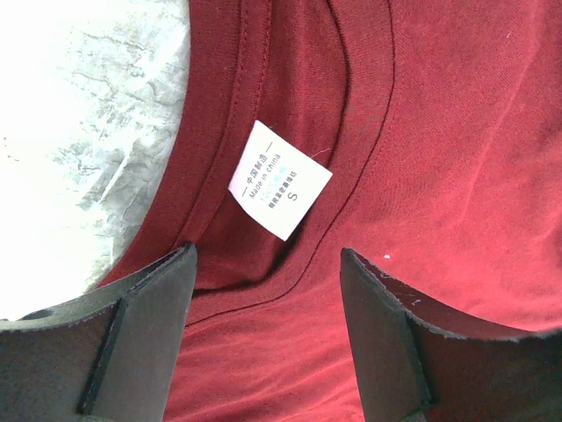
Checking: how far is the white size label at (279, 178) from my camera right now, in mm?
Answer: 125 millimetres
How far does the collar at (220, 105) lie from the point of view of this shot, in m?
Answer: 0.119 metres
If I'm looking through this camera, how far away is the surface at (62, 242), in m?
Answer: 0.128 metres
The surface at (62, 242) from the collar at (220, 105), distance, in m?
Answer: 0.078 metres
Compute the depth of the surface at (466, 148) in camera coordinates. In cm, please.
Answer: 16.6 centimetres
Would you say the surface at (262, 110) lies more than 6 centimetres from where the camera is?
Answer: Yes
